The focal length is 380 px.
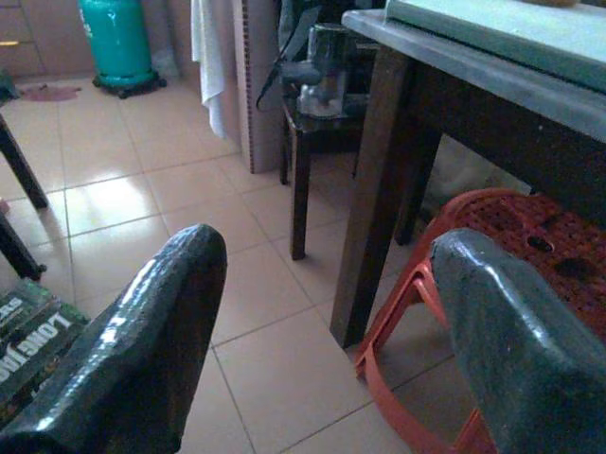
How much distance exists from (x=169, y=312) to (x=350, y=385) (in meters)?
0.806

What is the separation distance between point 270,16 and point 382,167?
768 mm

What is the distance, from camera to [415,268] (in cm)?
53.9

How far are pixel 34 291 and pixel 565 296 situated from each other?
0.904 meters

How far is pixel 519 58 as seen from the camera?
34.5cm

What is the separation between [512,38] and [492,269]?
14.18 inches

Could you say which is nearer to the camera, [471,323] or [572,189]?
[471,323]

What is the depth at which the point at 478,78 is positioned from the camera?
1.131ft

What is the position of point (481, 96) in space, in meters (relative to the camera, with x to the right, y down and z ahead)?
(0.167, -0.121, 0.365)

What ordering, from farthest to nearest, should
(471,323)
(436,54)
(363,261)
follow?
(363,261) > (436,54) > (471,323)

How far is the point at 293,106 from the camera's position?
3.011 feet

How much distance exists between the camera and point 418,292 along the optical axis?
58.9cm

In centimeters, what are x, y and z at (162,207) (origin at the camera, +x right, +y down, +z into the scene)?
(-44.3, -4.8, 117.0)

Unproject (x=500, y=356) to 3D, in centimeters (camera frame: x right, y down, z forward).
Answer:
(3.5, 2.4, 6.9)

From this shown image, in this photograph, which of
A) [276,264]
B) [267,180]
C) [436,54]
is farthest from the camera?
[267,180]

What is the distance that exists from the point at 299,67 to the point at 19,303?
2.449 feet

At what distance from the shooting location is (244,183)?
50.38 inches

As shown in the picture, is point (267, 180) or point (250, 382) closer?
point (250, 382)

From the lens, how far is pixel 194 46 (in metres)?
1.236

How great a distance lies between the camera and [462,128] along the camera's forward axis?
403 mm

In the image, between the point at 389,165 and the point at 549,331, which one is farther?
the point at 389,165

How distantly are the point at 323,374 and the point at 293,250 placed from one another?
332 millimetres

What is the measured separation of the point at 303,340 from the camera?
0.871m
